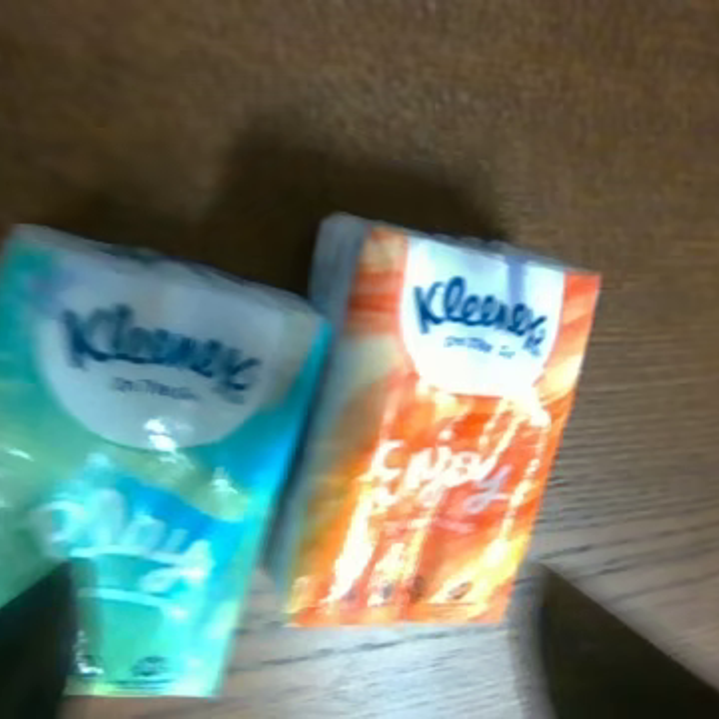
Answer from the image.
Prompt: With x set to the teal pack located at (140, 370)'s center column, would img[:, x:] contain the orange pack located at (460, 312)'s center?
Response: yes

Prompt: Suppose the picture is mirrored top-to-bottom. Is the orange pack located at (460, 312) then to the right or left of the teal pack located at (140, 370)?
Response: right

